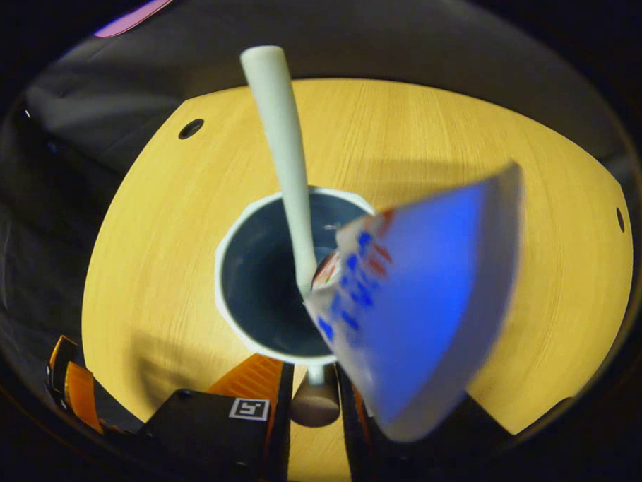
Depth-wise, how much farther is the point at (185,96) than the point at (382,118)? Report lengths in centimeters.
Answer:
7.7
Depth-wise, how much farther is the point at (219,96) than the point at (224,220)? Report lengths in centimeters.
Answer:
8.5
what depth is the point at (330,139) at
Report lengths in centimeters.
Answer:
23.4
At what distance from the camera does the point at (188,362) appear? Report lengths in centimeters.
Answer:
21.2
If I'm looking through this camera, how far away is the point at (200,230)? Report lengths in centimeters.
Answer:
25.0
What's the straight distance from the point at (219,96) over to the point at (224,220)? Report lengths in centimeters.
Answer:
32.3
